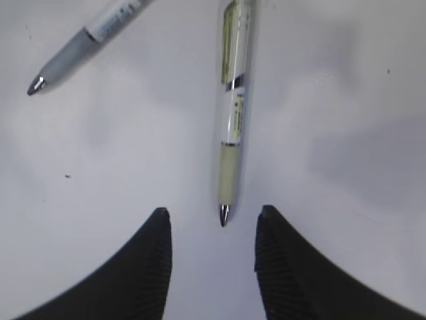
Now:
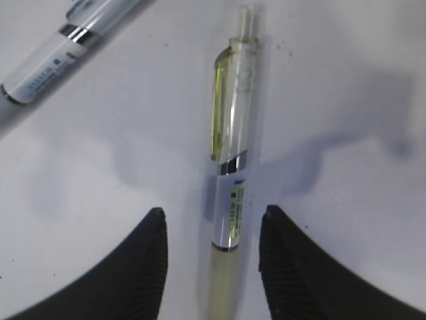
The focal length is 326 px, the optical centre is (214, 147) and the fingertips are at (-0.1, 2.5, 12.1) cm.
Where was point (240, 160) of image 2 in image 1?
[241, 80]
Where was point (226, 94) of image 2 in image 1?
[232, 34]
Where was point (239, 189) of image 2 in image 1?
[240, 100]
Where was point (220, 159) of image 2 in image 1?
[227, 80]
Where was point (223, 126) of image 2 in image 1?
[229, 57]
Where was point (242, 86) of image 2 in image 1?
[242, 26]
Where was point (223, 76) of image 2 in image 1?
[230, 21]
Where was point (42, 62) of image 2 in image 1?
[113, 9]
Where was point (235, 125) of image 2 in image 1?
[238, 53]
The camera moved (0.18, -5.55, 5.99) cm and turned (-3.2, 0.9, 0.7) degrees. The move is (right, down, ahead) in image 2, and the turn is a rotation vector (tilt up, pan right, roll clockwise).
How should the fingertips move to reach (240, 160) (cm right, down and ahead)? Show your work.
In image 1: (241, 80)
Lens distortion: small
Without the rotation = (241, 80) rotated by (3.2, -0.9, -0.7) degrees = (235, 61)
Parallax in y = 61 - 160 = -99 px
Pixels from centre = 61 - 147 = -86 px
Depth = (focal length · move down - pixels from centre · move ahead) / parallax = (326 · (-5.55) - (-86) · 5.99) / (-99) = (-1809.3 - (-515.14)) / (-99) = -1294.16 / (-99) = 13.1 cm
Right of the camera = (x - centre x) · depth / focal length = (240 - 214) · 13.1 / 326 = 1.0 cm
Down from the camera = (y - centre y) · depth / focal length = (160 - 147) · 13.1 / 326 = 0.5 cm
Offset = (right, down, depth) - fingertips = (1.0, 0.5, 13.1) - (-0.1, 2.5, 12.1) = (1.1, -2.0, 1.0) cm
Between the fingers? no
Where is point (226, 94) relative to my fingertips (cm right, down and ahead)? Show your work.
In image 1: (232, 34)
Lens distortion: small
Without the rotation = (232, 34) rotated by (3.2, -0.9, -0.7) degrees = (226, 13)
Parallax in y = 13 - 94 = -81 px
Pixels from centre = 13 - 147 = -134 px
Depth = (focal length · move down - pixels from centre · move ahead) / parallax = (326 · (-5.55) - (-134) · 5.99) / (-81) = (-1809.3 - (-802.66)) / (-81) = -1006.64 / (-81) = 12.4 cm
Right of the camera = (x - centre x) · depth / focal length = (226 - 214) · 12.4 / 326 = 0.5 cm
Down from the camera = (y - centre y) · depth / focal length = (94 - 147) · 12.4 / 326 = -2.0 cm
Offset = (right, down, depth) - fingertips = (0.5, -2.0, 12.4) - (-0.1, 2.5, 12.1) = (0.6, -4.5, 0.3) cm
Between the fingers? no
